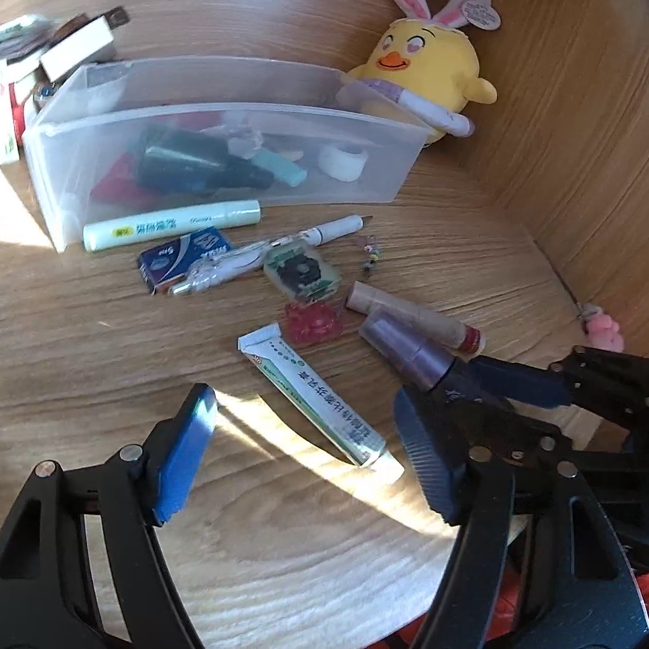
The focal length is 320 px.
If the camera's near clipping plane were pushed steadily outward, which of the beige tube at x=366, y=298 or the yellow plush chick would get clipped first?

The beige tube.

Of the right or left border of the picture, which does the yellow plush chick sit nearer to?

Right.

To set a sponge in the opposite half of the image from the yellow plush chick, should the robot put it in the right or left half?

Left.

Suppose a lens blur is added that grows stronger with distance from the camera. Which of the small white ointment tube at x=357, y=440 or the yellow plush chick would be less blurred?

The small white ointment tube.

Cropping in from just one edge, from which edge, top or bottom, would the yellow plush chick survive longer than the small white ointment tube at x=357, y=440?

Bottom.

